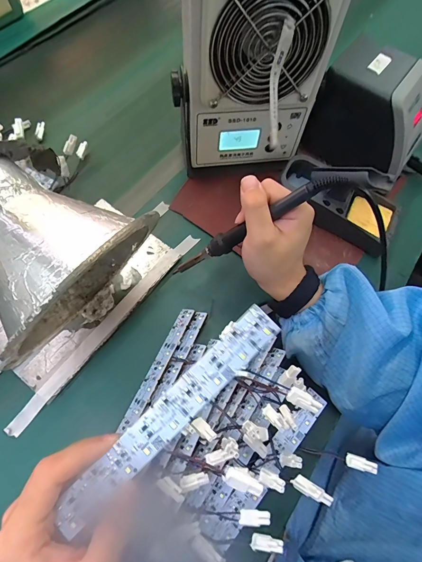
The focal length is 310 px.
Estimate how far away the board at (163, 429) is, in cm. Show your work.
Edge pixels: (265, 314), (57, 531)
Real size across the view ~ 20.2 cm
Size in pixels = sqrt((265 - 57)**2 + (531 - 314)**2) = 301 px
Distance from the camera = focal length * real size / size in pixels = 310 * 20.2 / 301 = 20.8 cm
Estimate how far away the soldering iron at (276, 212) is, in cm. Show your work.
Edge pixels: (173, 272), (340, 176)
Real size across the view ~ 18.9 cm
Size in pixels = sqrt((340 - 173)**2 + (272 - 176)**2) = 193 px
Distance from the camera = focal length * real size / size in pixels = 310 * 18.9 / 193 = 30.4 cm
